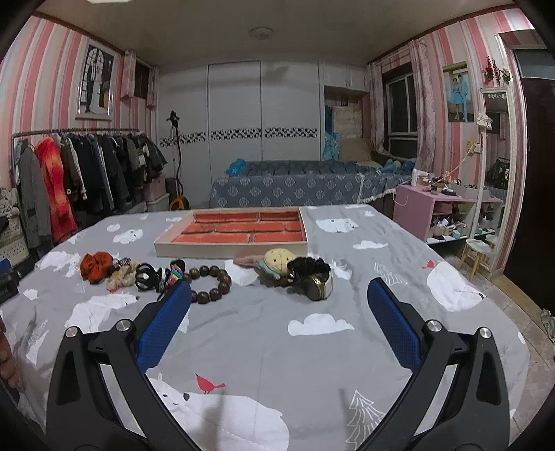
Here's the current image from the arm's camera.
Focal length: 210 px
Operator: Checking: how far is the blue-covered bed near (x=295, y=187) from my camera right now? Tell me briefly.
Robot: About 1.747 meters from the camera.
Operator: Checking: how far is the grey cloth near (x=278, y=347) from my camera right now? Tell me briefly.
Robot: About 0.213 meters from the camera.
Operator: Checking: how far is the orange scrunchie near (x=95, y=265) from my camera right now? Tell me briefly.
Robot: About 0.314 meters from the camera.
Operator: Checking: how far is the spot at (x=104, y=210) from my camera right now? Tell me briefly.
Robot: About 1.526 meters from the camera.
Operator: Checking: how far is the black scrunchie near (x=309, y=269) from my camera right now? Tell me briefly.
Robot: About 0.299 meters from the camera.
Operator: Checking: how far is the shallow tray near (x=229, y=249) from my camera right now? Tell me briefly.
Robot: About 0.412 meters from the camera.
